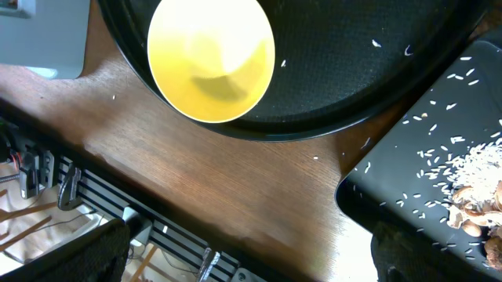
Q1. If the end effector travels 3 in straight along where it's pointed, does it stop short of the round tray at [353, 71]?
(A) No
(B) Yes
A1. B

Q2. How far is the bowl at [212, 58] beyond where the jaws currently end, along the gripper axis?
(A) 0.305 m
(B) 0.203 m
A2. B

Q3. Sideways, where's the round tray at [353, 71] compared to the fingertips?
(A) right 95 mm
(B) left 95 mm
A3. A

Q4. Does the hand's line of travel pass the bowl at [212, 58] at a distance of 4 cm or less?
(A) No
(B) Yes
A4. A

